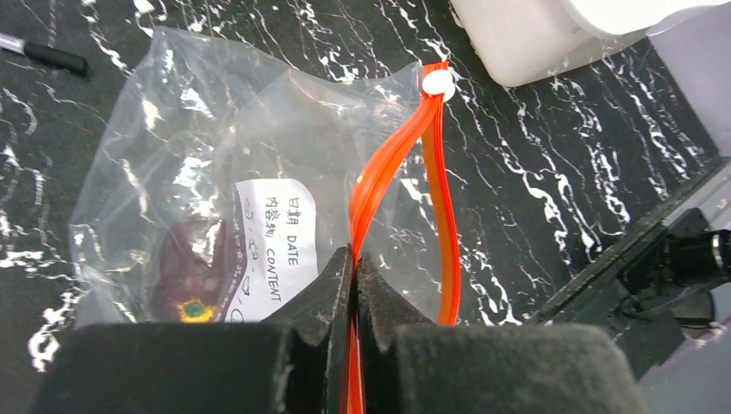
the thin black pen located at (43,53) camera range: 0.29 m.
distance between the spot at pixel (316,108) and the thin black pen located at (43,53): 0.22 m.
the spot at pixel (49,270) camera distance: 0.27 m.
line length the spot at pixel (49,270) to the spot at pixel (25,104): 0.13 m.
